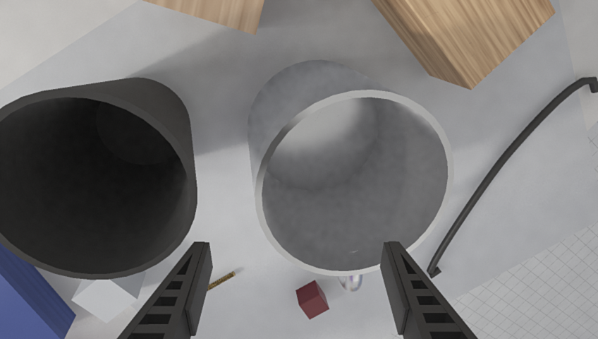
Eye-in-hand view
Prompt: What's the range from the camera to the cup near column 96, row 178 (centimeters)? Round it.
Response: I'd say 21 cm.

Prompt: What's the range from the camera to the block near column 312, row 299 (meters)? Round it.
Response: Estimated at 0.29 m.

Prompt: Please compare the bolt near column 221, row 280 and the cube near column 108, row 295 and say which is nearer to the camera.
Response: The cube, I think.

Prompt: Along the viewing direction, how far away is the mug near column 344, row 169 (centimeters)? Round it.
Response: Maybe 27 cm.

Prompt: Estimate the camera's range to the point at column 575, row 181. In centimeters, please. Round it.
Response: 31 cm or so.

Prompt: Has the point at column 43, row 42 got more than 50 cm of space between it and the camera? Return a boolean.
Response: false

